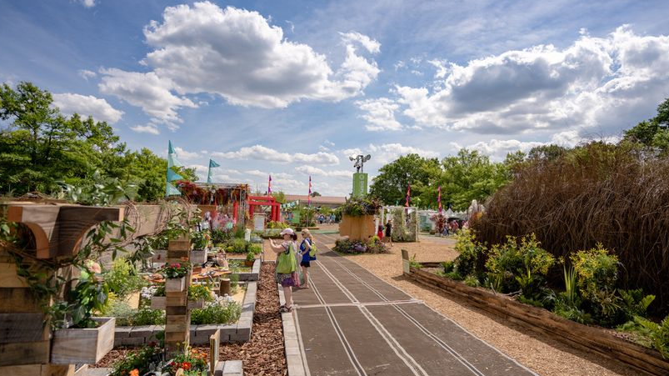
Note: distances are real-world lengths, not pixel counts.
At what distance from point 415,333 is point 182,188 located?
607 inches

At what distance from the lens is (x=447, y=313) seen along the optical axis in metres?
7.40

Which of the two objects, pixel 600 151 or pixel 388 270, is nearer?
pixel 600 151

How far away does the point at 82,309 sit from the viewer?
212 cm

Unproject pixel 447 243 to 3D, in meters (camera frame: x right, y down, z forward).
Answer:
(7.95, 3.86, 24.73)

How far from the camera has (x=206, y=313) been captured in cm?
595

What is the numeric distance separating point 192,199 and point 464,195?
96.9ft

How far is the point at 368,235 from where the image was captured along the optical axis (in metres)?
19.4

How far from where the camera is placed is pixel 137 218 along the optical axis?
109 inches

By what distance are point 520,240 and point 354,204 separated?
1059cm

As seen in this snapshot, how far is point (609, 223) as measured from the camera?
22.2ft

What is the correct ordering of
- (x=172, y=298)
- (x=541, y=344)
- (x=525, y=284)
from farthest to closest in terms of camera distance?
(x=525, y=284) > (x=541, y=344) > (x=172, y=298)

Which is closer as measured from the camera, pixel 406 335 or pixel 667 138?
pixel 406 335

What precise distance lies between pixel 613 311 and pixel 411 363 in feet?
11.8

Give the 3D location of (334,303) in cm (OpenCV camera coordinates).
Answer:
(1, 259, 800)

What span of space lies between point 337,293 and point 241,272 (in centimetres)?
291

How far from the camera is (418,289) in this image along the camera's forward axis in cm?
969

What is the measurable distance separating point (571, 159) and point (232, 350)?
8.58 meters

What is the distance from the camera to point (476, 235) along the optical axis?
1033 centimetres

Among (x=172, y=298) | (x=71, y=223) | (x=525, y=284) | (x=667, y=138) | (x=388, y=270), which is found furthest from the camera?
(x=667, y=138)

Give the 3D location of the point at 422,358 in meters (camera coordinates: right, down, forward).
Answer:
(1.28, 2.47, 5.11)

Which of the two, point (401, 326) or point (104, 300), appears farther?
point (401, 326)

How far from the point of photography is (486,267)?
926 centimetres
